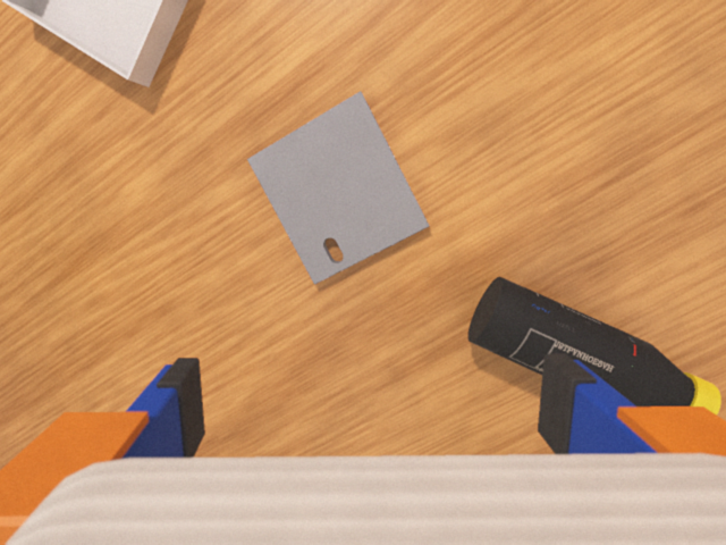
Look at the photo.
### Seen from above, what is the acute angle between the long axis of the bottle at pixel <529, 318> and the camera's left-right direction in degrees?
24

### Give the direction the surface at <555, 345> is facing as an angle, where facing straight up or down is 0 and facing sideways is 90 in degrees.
4

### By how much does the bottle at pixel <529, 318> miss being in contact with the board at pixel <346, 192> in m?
0.05

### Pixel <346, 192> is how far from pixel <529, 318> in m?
0.13

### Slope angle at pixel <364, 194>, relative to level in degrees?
0

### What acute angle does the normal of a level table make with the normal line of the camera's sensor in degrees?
12

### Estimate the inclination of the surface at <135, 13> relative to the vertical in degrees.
90

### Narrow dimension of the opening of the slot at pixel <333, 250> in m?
0.01

